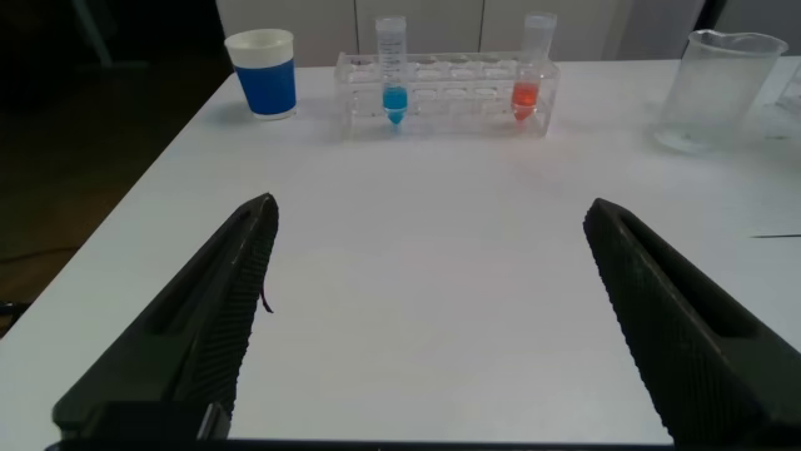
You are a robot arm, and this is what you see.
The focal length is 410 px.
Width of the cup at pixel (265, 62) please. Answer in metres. Looks like 0.064 metres.
